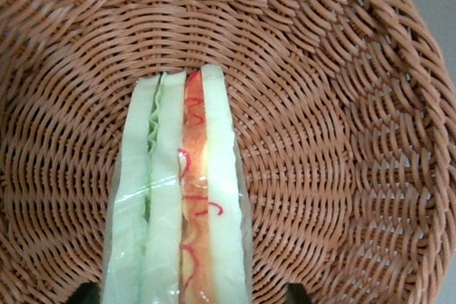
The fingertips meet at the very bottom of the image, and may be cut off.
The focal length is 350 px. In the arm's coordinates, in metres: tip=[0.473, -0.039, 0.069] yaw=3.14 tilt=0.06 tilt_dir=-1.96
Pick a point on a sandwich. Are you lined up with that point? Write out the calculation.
Sandwich: at (175, 269)
Where the gripper would land: (195, 296)
Offset right in the picture ~ -0.005 m
Offset up in the picture ~ 0.027 m
Picture right, in the arm's axes = (cos(yaw), sin(yaw)) = (cos(3.14), sin(3.14)) = (-1.000, 0.002)
Picture up, in the arm's axes = (-sin(yaw), cos(yaw)) = (-0.002, -1.000)
Move = offset right * picture right + offset up * picture up = -0.005 * (-1.000, 0.002) + 0.027 * (-0.002, -1.000) = (0.005, -0.027) m
Goal = tip + move = (0.473, -0.039) + (0.005, -0.027) = (0.478, -0.066) m
Length of the move = sqrt(0.005**2 + (-0.027)**2) = 0.027 m
Lined up (within 0.02 m)? 0.027 >= 0.02, so no
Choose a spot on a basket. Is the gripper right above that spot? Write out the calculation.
Basket: at (355, 171)
Where the gripper would land: (195, 296)
Offset right in the picture ~ 0.095 m
Offset up in the picture ~ 0.053 m
Picture right, in the arm's axes = (cos(yaw), sin(yaw)) = (cos(3.14), sin(3.14)) = (-1.000, 0.002)
Picture up, in the arm's axes = (-sin(yaw), cos(yaw)) = (-0.002, -1.000)
Move = offset right * picture right + offset up * picture up = 0.095 * (-1.000, 0.002) + 0.053 * (-0.002, -1.000) = (-0.095, -0.053) m
Goal = tip + move = (0.473, -0.039) + (-0.095, -0.053) = (0.378, -0.092) m
Length of the move = sqrt((-0.095)**2 + (-0.053)**2) = 0.109 m
Lined up (within 0.02 m)? 0.109 >= 0.02, so no
